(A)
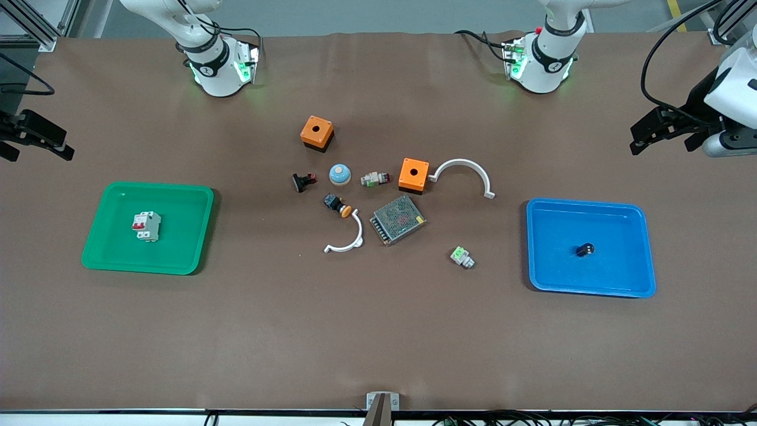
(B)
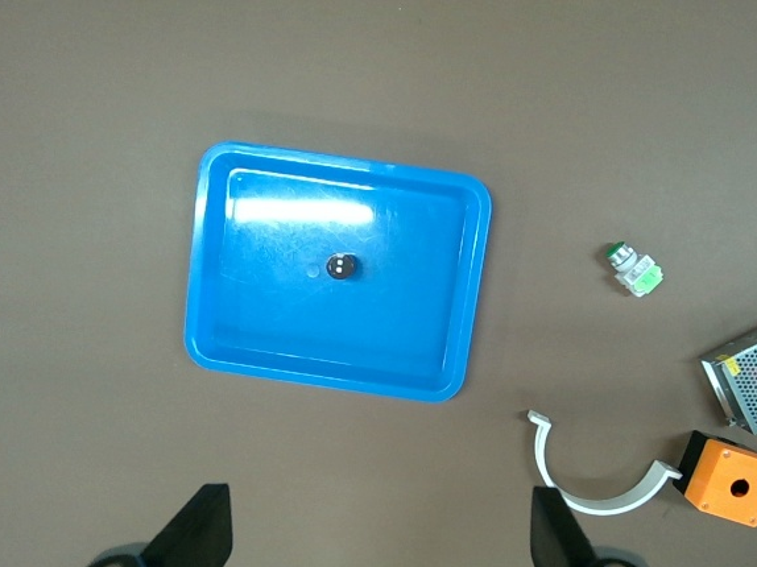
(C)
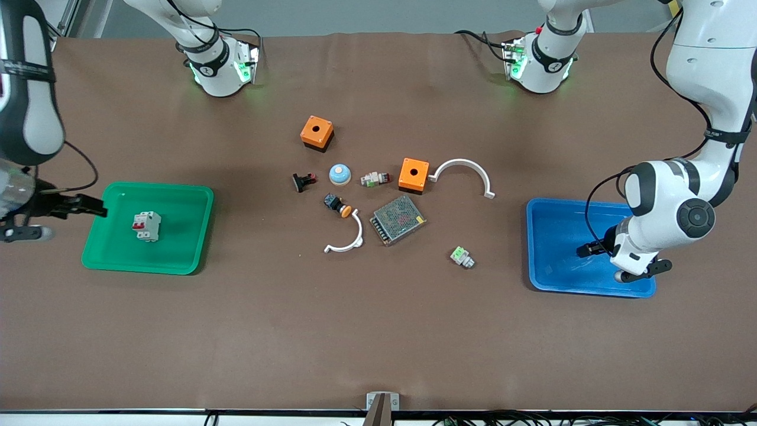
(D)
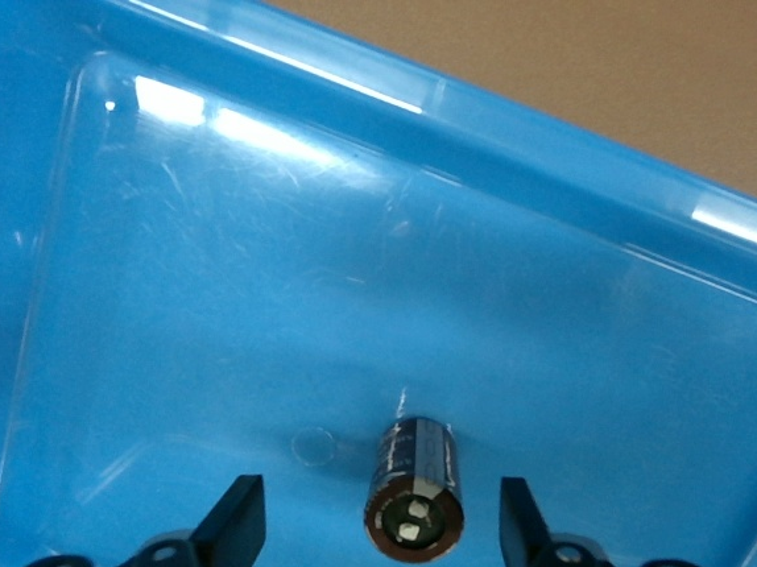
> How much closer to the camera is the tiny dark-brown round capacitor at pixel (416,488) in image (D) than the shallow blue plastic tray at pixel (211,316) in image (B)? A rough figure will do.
466 millimeters.
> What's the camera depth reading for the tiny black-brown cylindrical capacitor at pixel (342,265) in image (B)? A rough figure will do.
566 millimeters.
